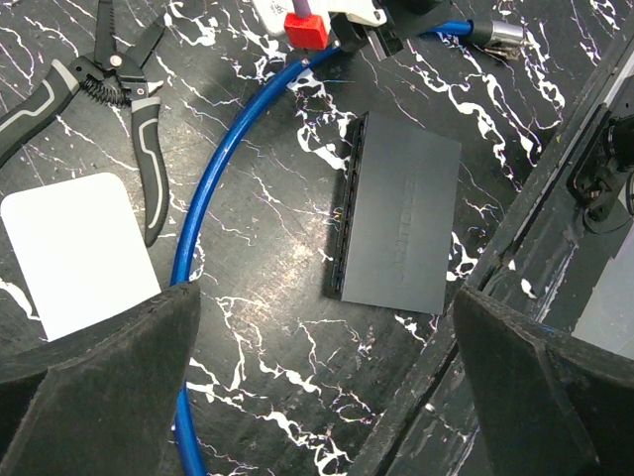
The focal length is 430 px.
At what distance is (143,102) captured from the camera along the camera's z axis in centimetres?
30.3

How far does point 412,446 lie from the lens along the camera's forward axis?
0.385m

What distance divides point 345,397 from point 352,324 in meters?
0.061

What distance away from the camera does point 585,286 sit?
0.480 m

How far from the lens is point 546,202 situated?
0.468 meters

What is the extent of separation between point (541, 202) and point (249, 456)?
0.391m

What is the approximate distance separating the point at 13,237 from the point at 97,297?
5.9 centimetres

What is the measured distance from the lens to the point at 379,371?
14.73 inches

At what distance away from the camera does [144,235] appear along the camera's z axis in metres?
0.305

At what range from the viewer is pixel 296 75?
1.176 feet

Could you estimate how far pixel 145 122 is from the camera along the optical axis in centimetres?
30.2

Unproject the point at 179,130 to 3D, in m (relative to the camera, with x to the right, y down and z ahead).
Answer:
(-0.101, -0.080, 0.322)

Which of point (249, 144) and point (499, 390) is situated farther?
point (249, 144)

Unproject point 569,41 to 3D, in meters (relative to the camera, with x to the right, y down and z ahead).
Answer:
(0.301, -0.234, 0.497)

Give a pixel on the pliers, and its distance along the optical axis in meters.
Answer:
(149, 163), 0.302 meters

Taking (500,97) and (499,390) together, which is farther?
(500,97)

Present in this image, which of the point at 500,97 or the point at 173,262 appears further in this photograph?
the point at 500,97

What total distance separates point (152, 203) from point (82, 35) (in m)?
0.126

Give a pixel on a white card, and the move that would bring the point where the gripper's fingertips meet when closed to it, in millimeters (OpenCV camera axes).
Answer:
(78, 253), offset (-152, -10, 123)
